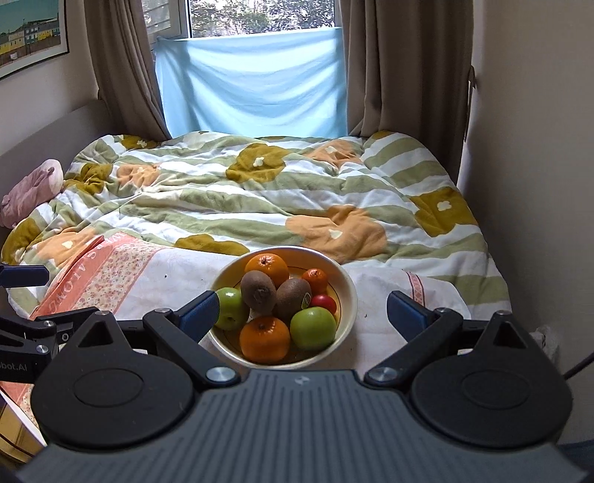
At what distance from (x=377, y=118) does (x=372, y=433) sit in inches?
48.94

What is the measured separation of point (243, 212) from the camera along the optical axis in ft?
2.81

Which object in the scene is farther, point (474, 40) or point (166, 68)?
point (166, 68)

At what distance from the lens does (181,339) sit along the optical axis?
7.1 centimetres

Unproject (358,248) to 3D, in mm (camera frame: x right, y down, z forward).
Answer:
(150, 50, 704)

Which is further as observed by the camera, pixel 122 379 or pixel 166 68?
pixel 166 68

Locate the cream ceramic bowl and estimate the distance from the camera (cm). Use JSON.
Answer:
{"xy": [347, 294], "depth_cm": 34.8}

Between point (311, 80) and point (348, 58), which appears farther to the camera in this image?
point (311, 80)

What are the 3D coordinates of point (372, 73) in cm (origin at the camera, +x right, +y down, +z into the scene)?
(30.3, -64.8, 100.0)

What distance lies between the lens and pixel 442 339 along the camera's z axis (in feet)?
0.23

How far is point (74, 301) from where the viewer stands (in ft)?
1.19

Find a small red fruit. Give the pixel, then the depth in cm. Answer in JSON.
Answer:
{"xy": [324, 302], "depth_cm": 33.5}

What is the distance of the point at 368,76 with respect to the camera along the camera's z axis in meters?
1.01

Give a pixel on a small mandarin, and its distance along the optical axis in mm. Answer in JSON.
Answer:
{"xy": [315, 279], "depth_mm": 361}

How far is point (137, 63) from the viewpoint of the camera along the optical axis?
45.67 inches

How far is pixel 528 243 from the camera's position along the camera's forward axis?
0.66m

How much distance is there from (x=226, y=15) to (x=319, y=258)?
1.52 metres

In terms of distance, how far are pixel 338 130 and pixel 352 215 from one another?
0.83 metres

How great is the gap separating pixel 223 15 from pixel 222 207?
1172 mm

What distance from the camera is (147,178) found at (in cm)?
103.6
